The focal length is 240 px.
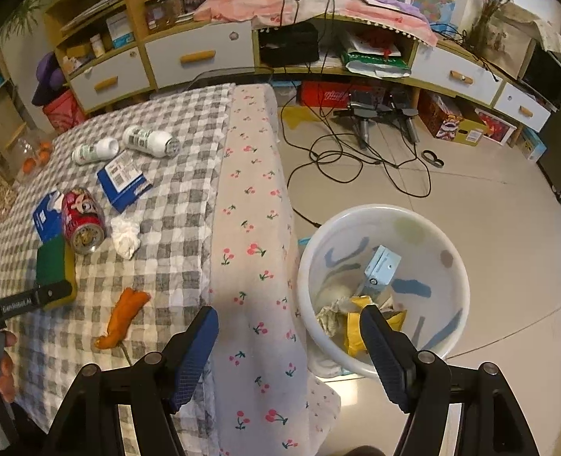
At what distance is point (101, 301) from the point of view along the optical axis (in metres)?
0.199

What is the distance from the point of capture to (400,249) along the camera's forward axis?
28.9 cm

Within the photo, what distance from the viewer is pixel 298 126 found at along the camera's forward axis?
0.818 meters

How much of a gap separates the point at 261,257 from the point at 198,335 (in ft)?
0.455

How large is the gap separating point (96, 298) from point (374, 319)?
0.267 meters

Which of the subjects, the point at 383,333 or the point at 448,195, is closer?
the point at 383,333

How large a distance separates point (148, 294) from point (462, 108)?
1251 mm

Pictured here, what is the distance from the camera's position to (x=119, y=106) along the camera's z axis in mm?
757

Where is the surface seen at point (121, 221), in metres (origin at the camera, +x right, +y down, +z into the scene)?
(-0.171, -0.010, 0.221)

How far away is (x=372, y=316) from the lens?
0.312ft

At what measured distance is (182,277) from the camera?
21.2 cm

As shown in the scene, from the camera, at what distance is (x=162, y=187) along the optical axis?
0.273 m

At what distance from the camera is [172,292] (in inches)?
8.05

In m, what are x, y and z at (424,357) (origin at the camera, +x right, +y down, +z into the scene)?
(0.050, 0.044, 0.064)

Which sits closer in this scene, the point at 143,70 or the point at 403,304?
the point at 403,304

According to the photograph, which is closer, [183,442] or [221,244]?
[183,442]

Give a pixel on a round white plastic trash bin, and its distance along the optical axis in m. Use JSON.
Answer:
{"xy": [382, 214], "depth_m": 0.262}

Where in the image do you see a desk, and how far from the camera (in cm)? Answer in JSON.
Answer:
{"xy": [162, 190], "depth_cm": 27.2}

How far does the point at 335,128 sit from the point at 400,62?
364 mm
